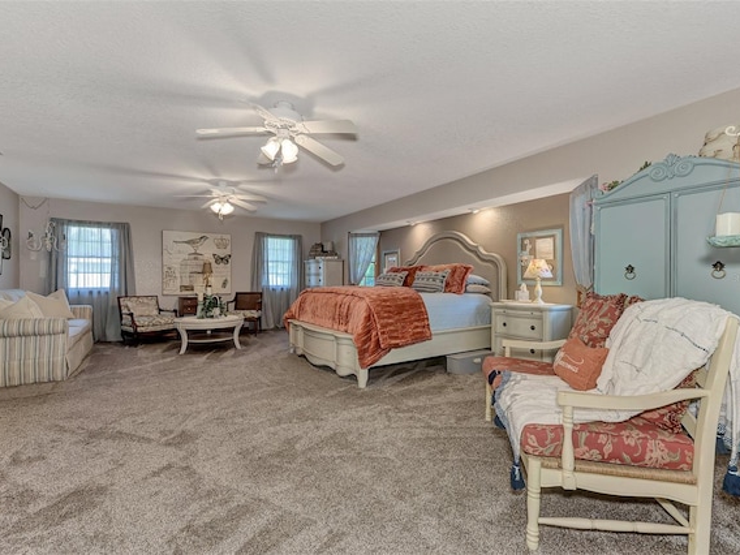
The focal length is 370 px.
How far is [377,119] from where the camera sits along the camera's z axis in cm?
306

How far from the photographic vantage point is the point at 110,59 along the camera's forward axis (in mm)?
2159

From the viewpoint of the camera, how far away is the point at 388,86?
8.30 ft

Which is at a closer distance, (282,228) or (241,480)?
(241,480)

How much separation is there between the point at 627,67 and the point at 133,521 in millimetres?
3681

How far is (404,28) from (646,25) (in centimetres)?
126

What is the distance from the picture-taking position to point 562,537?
63.4 inches

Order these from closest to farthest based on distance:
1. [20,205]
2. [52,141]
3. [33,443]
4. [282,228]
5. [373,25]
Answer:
[373,25] < [33,443] < [52,141] < [20,205] < [282,228]

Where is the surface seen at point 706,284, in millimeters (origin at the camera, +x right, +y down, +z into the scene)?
(2063, 45, 2310)

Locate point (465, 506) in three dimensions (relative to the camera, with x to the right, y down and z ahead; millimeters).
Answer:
(465, 1119, 1808)

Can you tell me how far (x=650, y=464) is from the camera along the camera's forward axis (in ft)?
4.85

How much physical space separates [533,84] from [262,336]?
18.9 ft

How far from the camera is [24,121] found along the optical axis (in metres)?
3.01

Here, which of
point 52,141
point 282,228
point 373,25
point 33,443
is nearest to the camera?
point 373,25

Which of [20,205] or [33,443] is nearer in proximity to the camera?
[33,443]

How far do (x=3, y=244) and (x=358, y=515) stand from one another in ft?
20.4

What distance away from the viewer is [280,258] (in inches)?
319

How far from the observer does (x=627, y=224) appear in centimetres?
268

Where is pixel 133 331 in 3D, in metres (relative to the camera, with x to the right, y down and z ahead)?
(-3.70, 0.85, 5.63)

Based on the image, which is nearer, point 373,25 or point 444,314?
point 373,25

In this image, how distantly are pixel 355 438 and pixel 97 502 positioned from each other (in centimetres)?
146

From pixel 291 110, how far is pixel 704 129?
9.92 ft

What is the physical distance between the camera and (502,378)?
2.27 metres
